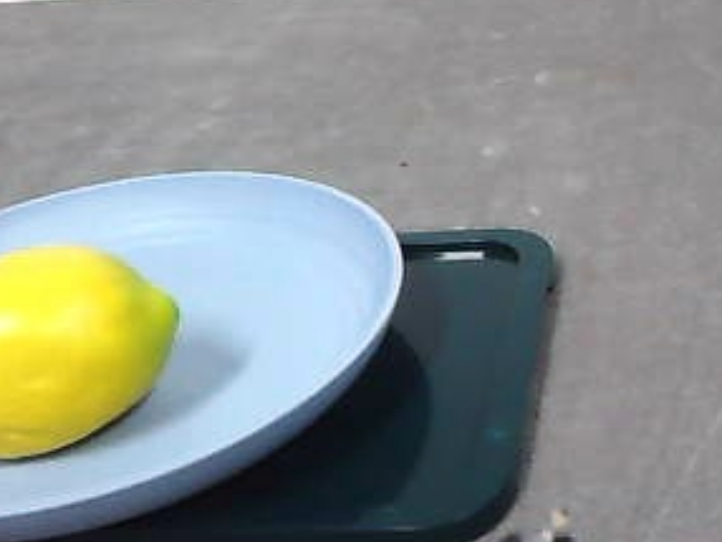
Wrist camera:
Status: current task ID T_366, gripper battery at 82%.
> In this picture, how far from the camera is the point at x=470, y=346?
I'd estimate 14.6 in.
> Let me know the depth of the point at x=374, y=538.
Somewhere near 11.9 in.
> camera distance: the plate at pixel x=276, y=283 less than the lemon at pixel x=31, y=351?
No.
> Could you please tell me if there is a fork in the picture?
No
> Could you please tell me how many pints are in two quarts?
Four pints
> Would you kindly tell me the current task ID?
T_366
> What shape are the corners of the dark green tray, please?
Rounded
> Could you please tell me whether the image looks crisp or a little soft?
A little soft
